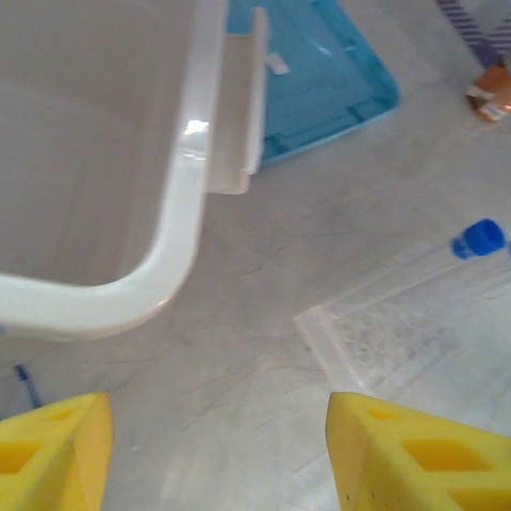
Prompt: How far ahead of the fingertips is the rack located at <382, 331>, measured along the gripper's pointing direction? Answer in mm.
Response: 217 millimeters

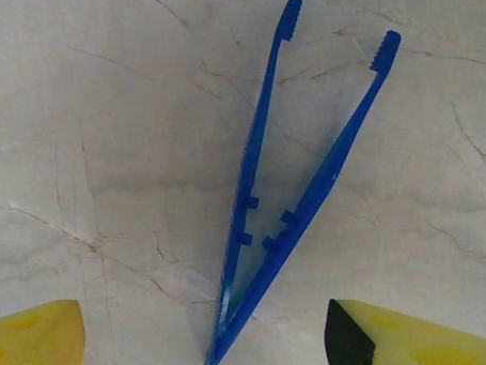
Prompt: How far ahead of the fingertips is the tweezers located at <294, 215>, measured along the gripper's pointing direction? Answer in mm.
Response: 27 millimeters

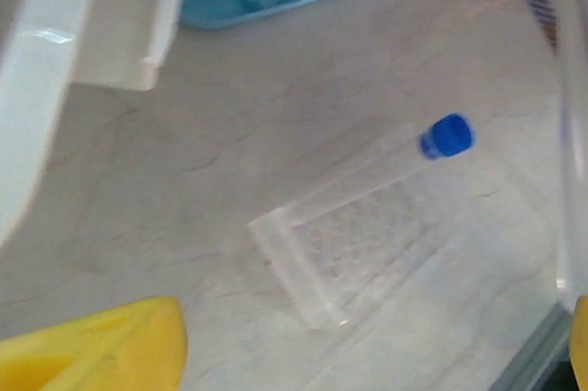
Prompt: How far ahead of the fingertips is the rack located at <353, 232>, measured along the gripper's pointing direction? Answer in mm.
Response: 218 millimeters

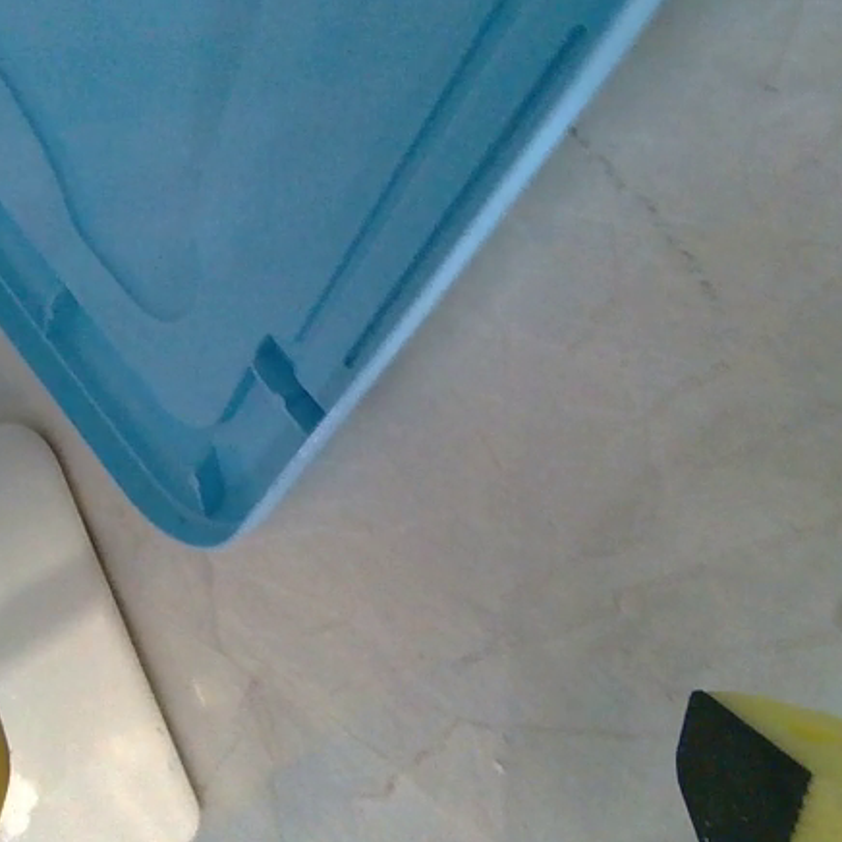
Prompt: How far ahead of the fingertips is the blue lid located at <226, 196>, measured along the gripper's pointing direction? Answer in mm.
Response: 96 millimeters

